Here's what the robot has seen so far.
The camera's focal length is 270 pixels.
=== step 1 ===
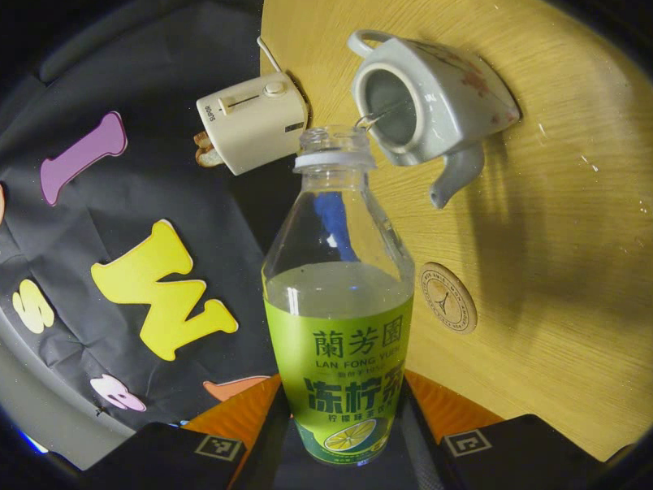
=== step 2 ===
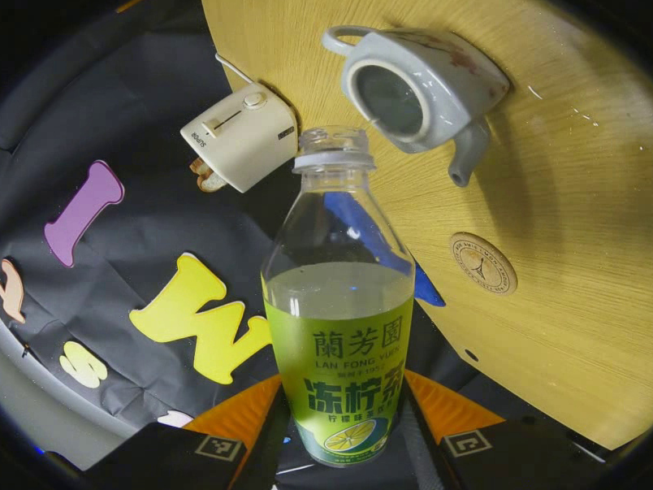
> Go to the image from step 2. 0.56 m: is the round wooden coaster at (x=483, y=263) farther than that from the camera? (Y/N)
N
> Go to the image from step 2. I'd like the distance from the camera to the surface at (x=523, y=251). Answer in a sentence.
I'd say 0.189 m.
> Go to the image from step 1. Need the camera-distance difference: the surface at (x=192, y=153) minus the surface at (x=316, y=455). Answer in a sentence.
The surface at (x=192, y=153) is 0.403 m farther back.
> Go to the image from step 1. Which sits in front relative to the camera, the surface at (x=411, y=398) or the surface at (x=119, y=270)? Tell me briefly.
The surface at (x=411, y=398).
